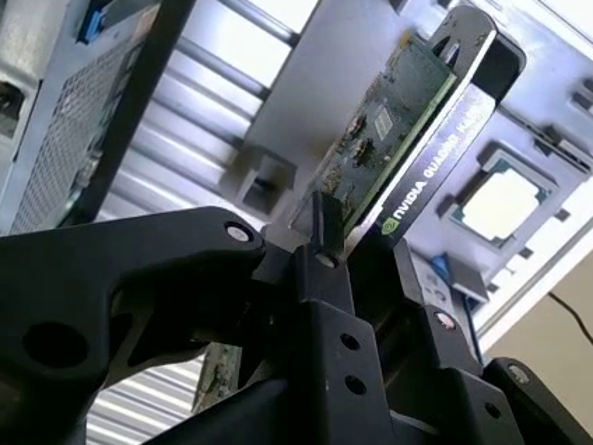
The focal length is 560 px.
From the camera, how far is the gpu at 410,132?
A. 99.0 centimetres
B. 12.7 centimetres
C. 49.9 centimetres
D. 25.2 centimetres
B.
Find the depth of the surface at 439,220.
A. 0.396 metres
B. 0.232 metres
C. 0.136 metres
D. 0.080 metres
A.
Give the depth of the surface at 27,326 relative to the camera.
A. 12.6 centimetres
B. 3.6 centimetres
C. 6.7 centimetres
C.
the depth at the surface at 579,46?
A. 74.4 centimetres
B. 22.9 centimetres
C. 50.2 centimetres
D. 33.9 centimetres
D.
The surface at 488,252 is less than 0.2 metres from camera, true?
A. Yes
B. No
B.
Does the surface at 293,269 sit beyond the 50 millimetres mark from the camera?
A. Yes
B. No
A.
